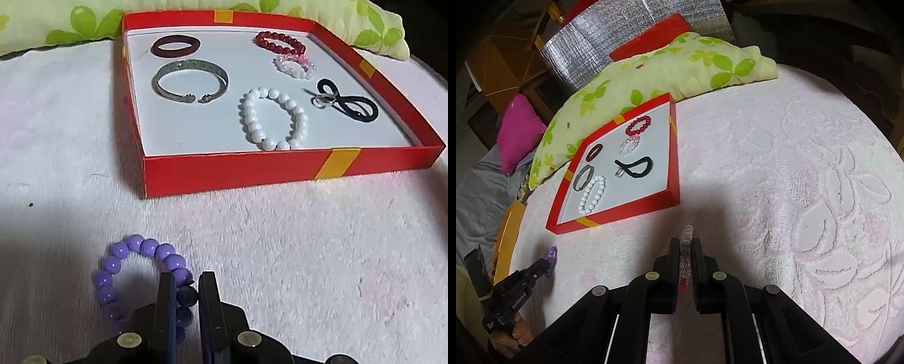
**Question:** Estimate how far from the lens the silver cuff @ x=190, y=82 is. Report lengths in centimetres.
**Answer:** 26.1

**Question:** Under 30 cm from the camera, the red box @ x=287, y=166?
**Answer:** yes

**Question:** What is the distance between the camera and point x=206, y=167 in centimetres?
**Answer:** 16.7

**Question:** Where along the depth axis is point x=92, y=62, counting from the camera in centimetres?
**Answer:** 28.4

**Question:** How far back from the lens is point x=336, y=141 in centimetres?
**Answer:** 23.8

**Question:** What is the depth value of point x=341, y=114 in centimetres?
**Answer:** 26.7

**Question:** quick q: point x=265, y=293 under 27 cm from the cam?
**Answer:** yes

